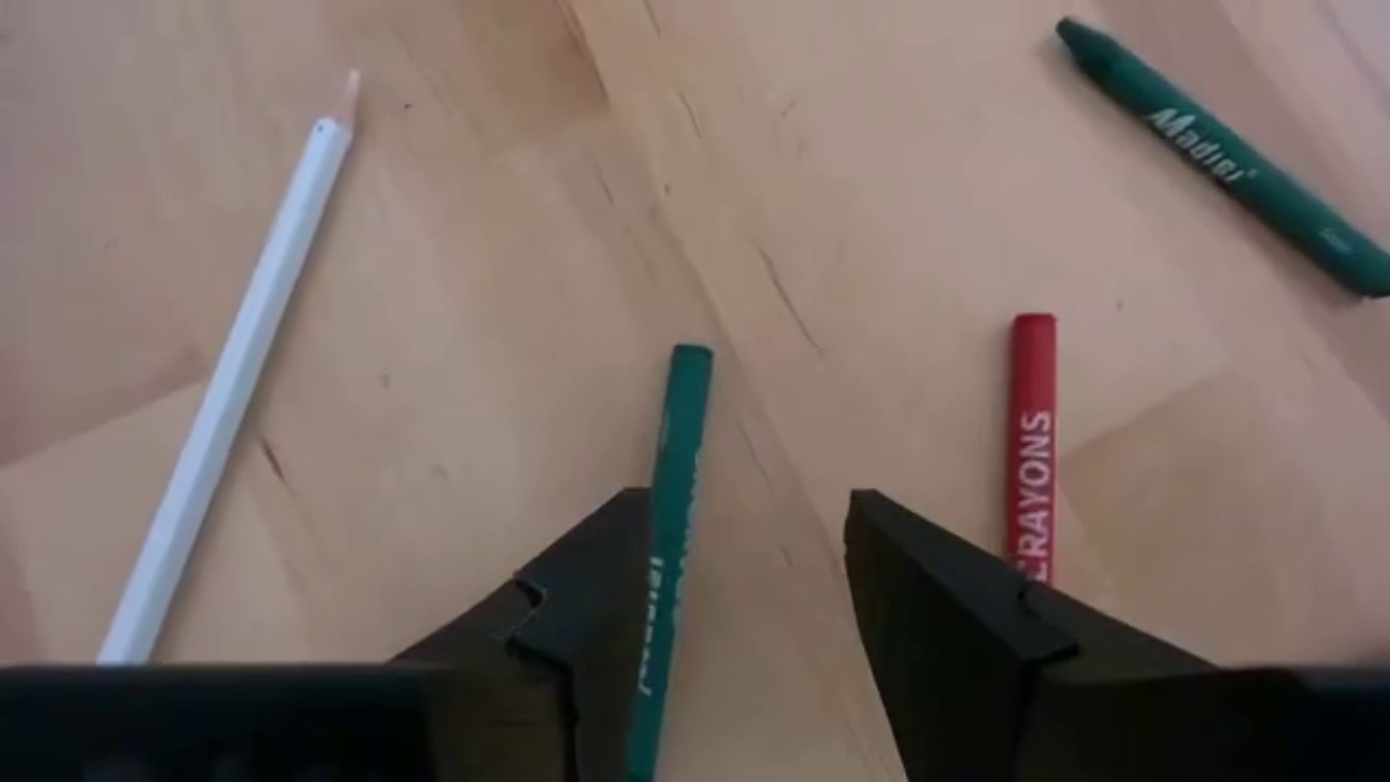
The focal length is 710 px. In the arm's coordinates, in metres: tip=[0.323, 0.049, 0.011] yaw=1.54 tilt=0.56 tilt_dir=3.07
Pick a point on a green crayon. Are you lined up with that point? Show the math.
Green crayon: at (676, 522)
Going straight down, the gripper lands at: (741, 517)
Error right in the picture ≈ -0.012 m
Error up in the picture ≈ -0.001 m
Picture right, in the arm's axes = (cos(yaw), sin(yaw)) = (cos(1.54), sin(1.54)) = (0.031, 1.000)
Picture up, in the arm's axes = (-sin(yaw), cos(yaw)) = (-1.000, 0.031)
Move = error right × picture right + error up × picture up = -0.012 × (0.031, 1.000) + (-0.001) × (-1.000, 0.031) = (0.001, -0.012) m
Target = tip + move = (0.323, 0.049) + (0.001, -0.012) = (0.324, 0.037) m
Length of the move = √(0.001² + (-0.012)²) = 0.012 m
Lined up (within 0.02 m)? 0.012 < 0.02, so yes
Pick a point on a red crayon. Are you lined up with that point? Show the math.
Red crayon: at (1032, 444)
Going straight down, the gripper lands at: (741, 517)
Error right in the picture ≈ 0.056 m
Error up in the picture ≈ 0.014 m
Picture right, in the arm's axes = (cos(yaw), sin(yaw)) = (cos(1.54), sin(1.54)) = (0.031, 1.000)
Picture up, in the arm's axes = (-sin(yaw), cos(yaw)) = (-1.000, 0.031)
Move = error right × picture right + error up × picture up = 0.056 × (0.031, 1.000) + 0.014 × (-1.000, 0.031) = (-0.012, 0.056) m
Target = tip + move = (0.323, 0.049) + (-0.012, 0.056) = (0.311, 0.105) m
Length of the move = √((-0.012)² + 0.056²) = 0.057 m
Lined up (within 0.02 m)? 0.057 ≥ 0.02, so no
